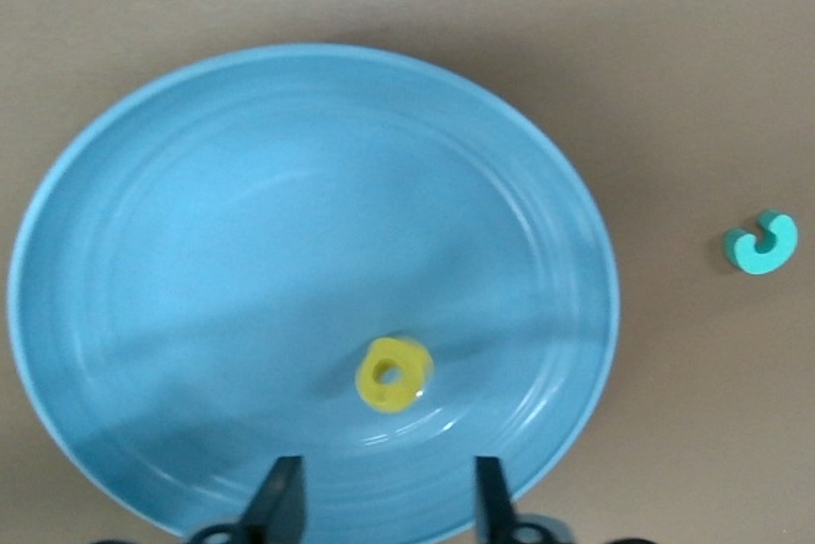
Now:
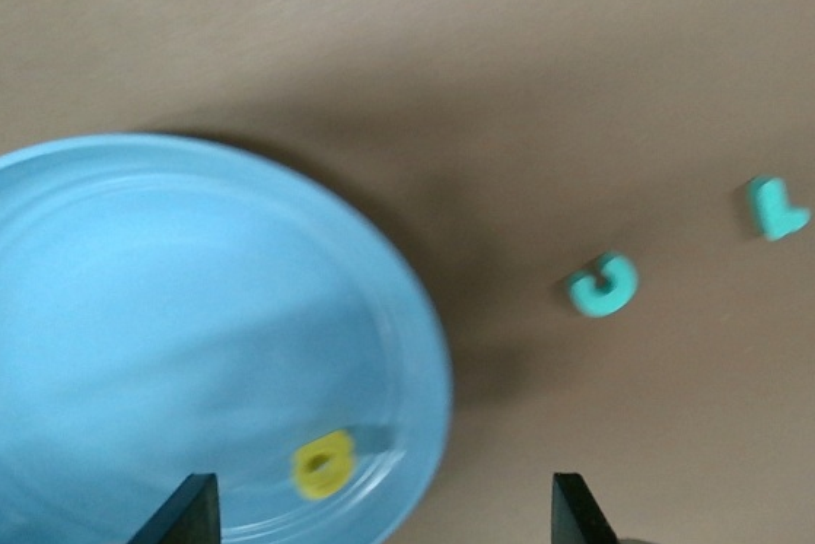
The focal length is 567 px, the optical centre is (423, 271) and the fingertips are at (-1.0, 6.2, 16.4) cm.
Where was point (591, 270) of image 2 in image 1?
[752, 227]
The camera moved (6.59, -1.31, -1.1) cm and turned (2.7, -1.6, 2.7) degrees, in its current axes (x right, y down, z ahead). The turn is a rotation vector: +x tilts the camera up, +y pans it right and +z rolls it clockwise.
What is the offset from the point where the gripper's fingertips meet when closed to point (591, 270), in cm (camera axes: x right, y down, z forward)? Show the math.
In image 1: (752, 227)
Lens distortion: small
With the camera's turn undone = (752, 227) rotated by (-2.7, 1.6, -2.7) degrees = (771, 237)
Disparity in x = 771 - 591 = 180 px
Pixels from centre = 771 - 423 = 348 px
Depth = (focal length * move right - pixels from centre * move ahead) / disparity = (567 * 6.59 - 348 * (-1.1)) / 180 = (3736.53 - (-382.8)) / 180 = 4119.33 / 180 = 22.9 cm
Right of the camera = (x - centre x) * depth / focal length = (591 - 423) * 22.9 / 567 = 6.8 cm
Down from the camera = (y - centre y) * depth / focal length = (270 - 271) * 22.9 / 567 = 0.0 cm
Offset = (right, down, depth) - fingertips = (6.8, 0.0, 22.9) - (-1.0, 6.2, 16.4) = (7.8, -6.2, 6.5) cm
Between the fingers? no
